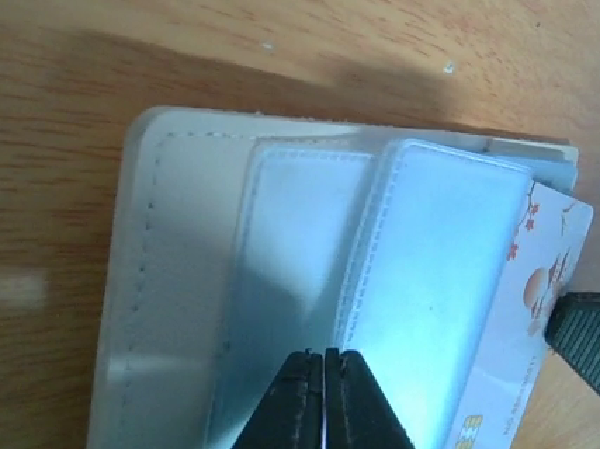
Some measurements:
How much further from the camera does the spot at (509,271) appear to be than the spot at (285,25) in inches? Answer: 2.3 inches.
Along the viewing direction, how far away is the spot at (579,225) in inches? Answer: 6.5 inches.
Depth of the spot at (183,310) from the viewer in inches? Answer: 3.5 inches.
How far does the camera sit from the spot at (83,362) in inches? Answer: 3.4 inches.
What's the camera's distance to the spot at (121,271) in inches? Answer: 3.2 inches.
